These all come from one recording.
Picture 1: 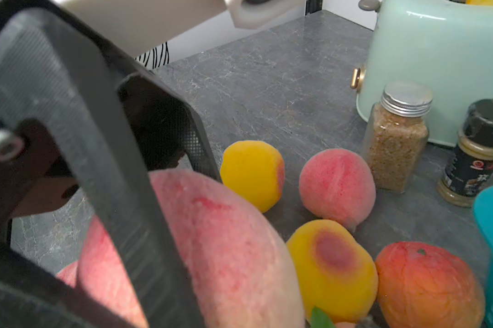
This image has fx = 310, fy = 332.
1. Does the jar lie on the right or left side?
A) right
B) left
A)
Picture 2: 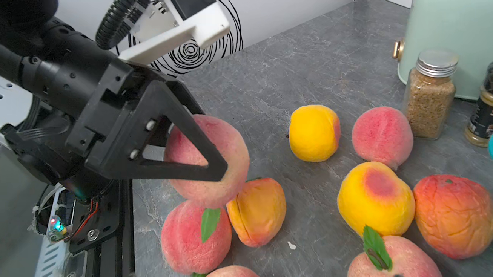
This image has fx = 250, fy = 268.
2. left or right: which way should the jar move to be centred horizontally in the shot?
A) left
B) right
A)
